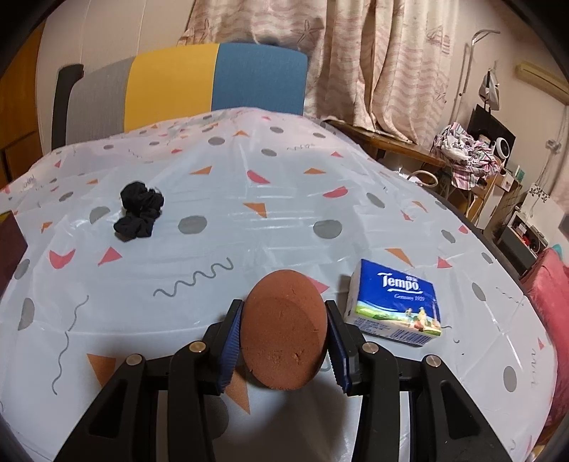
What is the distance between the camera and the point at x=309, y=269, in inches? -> ~7.2 inches
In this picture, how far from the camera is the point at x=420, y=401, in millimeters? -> ~52 millimeters
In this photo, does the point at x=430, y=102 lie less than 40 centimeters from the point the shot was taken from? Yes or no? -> no
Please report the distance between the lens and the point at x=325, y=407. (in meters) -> ~0.099 meters
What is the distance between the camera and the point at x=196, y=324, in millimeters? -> ~131 millimeters
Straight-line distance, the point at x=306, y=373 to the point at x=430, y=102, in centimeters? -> ~149.6 centimeters
